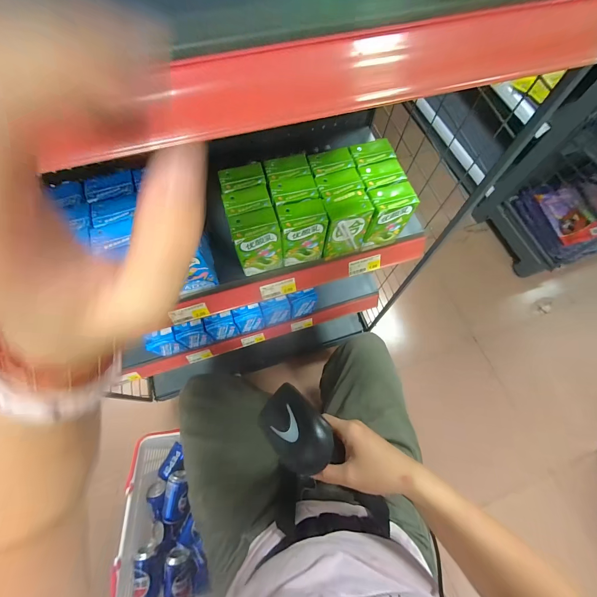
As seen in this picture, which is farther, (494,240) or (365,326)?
(494,240)

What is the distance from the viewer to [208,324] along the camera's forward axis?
63.4 cm

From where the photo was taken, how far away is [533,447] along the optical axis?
1130 millimetres

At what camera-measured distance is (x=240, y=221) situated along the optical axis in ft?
1.265

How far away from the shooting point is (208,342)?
27.16 inches

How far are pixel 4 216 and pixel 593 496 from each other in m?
1.639

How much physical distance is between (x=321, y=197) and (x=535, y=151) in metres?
1.171

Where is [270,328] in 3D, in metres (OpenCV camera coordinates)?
(-0.074, 0.080, 0.749)

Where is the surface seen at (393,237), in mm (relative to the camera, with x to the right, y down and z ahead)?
(159, -103, 474)

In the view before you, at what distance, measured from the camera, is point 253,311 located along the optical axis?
65.1 centimetres

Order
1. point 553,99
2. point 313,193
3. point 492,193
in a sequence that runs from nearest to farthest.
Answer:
point 553,99 < point 313,193 < point 492,193

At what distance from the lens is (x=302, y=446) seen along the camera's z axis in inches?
12.85

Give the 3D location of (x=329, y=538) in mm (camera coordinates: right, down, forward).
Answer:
(38, 291, 343)

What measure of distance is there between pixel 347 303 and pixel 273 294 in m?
0.336

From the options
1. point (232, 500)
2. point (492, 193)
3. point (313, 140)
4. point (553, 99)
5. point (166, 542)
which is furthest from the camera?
point (492, 193)

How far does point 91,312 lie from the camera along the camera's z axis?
8.9cm

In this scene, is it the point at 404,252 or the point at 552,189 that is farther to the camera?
the point at 552,189

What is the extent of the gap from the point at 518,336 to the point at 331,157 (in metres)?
1.343

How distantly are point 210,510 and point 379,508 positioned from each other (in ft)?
0.913

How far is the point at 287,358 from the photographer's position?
108.1 cm

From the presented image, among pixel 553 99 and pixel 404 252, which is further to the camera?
pixel 404 252

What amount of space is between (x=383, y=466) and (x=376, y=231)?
318mm

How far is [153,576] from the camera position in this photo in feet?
2.446
